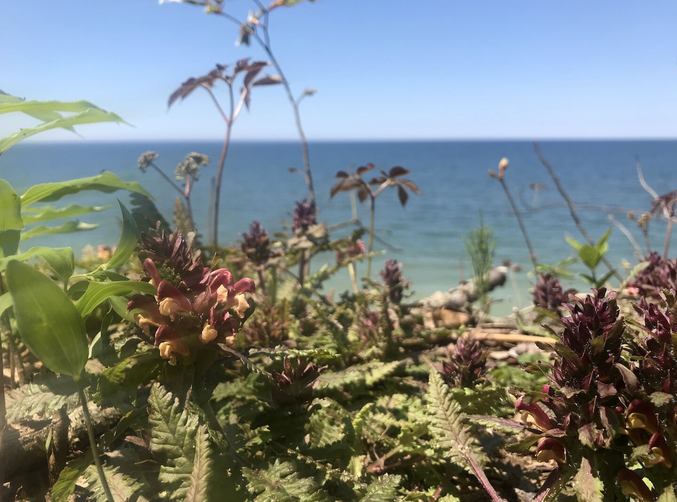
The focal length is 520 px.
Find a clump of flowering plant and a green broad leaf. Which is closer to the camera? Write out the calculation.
Clump of flowering plant: at (187, 298), depth ~ 20.2 cm
Green broad leaf: at (80, 186), depth ~ 25.4 cm
Comparison: 20.2 < 25.4
Closer to the camera: clump of flowering plant
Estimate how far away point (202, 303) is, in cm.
19.9
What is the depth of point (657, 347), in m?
0.178
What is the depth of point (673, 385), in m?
0.169
